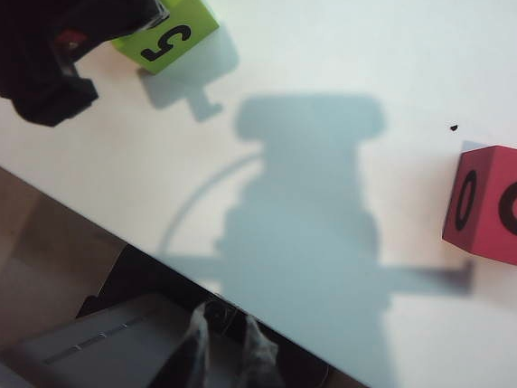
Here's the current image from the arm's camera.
If the image were flipped so that up becomes down, which side of the red block @ x=496, y=211 would the lime green block @ x=157, y=46 be on, right or left?
left
To touch the red block @ x=496, y=211 and then the lime green block @ x=157, y=46, should the gripper travel to the left or right?
left
